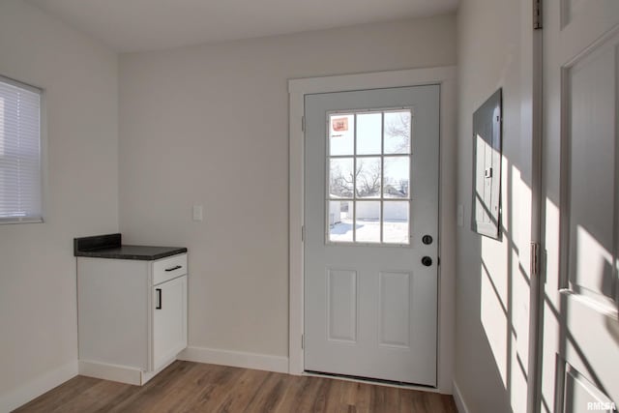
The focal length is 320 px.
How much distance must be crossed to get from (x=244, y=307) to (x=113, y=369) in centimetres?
100

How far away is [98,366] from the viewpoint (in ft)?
7.67

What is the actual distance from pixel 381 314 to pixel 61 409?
2138 millimetres

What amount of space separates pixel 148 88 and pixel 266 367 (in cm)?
249

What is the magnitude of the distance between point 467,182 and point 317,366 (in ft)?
5.53

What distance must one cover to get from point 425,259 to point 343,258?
1.86ft

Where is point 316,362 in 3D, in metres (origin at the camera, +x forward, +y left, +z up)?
(2.40, -0.05, -1.17)

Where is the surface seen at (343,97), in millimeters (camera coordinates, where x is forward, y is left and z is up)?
(2336, -252, 802)

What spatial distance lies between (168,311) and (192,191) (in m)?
0.95

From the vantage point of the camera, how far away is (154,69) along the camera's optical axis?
270 centimetres

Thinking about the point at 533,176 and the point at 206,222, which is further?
the point at 206,222

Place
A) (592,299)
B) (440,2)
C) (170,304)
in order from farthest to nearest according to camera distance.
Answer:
(170,304)
(440,2)
(592,299)

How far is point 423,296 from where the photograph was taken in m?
2.22

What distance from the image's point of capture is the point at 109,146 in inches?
106

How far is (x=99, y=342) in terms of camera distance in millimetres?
2344

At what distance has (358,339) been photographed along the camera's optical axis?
2326mm

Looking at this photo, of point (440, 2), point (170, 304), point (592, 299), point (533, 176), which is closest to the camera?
point (592, 299)

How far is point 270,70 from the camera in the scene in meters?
2.46

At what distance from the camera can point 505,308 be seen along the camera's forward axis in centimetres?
131

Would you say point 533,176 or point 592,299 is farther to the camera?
point 533,176

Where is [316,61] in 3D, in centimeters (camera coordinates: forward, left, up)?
(238, -5, 109)

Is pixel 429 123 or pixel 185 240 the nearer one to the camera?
pixel 429 123

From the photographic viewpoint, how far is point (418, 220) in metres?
2.23
